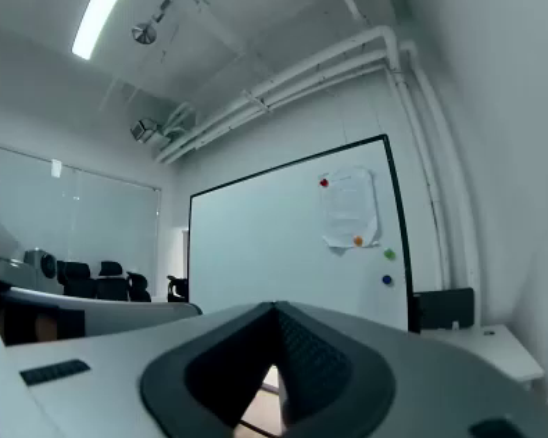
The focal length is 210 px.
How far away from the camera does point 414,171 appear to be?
128.4 centimetres

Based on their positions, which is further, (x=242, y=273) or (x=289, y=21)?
(x=289, y=21)

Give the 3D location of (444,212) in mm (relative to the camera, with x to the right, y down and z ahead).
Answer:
(1141, -26, 1178)

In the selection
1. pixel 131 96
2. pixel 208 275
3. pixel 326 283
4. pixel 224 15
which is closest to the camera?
pixel 326 283

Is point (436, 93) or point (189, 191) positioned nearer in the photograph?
point (436, 93)

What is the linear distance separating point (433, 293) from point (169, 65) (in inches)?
134.45

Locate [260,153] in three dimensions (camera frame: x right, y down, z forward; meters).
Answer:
(-0.147, -0.701, 2.153)

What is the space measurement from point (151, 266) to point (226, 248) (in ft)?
7.50

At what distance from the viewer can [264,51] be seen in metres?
1.97

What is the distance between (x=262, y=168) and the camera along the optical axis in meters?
2.10

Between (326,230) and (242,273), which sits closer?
(326,230)

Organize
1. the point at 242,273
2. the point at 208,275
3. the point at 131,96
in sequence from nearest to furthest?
1. the point at 242,273
2. the point at 208,275
3. the point at 131,96

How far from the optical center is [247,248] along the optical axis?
3.244ft

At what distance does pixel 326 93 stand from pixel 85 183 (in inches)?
118.94

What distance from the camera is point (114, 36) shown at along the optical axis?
4.897ft

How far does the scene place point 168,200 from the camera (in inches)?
119.87

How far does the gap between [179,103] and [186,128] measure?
2.072 feet

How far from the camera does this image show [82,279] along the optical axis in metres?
1.82

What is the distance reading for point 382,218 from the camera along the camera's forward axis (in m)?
0.67

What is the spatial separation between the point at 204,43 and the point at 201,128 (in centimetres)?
99.4

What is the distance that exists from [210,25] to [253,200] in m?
1.98

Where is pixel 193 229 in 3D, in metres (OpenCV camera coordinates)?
(-0.501, 0.069, 1.257)

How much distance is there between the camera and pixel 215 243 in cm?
112.4
